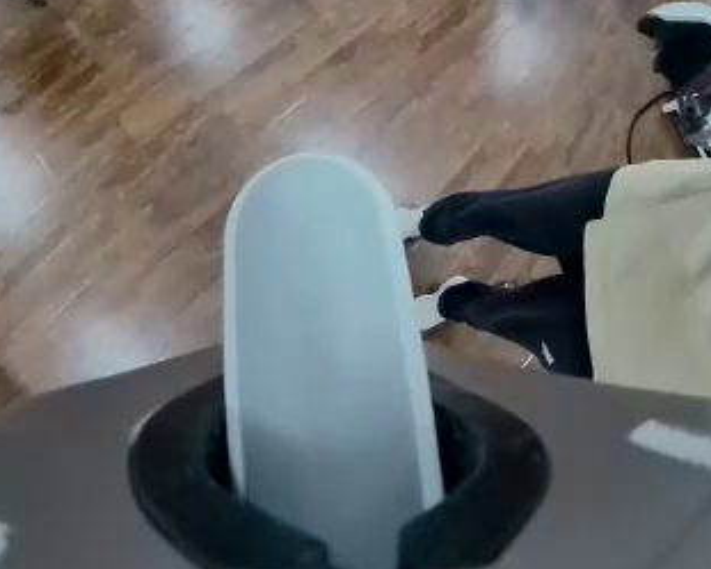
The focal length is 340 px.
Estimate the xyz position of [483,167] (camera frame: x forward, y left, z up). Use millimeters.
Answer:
(1305, -526, 444)

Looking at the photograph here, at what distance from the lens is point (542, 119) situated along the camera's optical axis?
4.483 ft

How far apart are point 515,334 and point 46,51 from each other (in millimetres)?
1754

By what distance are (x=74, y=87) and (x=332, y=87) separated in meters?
0.95

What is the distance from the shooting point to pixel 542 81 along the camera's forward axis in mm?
1345

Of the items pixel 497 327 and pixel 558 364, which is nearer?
pixel 558 364

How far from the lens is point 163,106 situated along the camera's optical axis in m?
0.94

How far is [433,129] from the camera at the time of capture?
1219mm

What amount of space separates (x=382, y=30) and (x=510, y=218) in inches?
37.00

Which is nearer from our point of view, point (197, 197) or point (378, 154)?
point (197, 197)

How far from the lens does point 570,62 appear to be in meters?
1.39

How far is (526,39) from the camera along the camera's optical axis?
1293 mm

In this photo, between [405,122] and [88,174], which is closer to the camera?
[88,174]

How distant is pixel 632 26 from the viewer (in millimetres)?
1539

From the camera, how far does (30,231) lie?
0.90 meters

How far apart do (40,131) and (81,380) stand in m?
0.88

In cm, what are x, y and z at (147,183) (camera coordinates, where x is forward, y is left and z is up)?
(97.9, 68.1, 29.2)
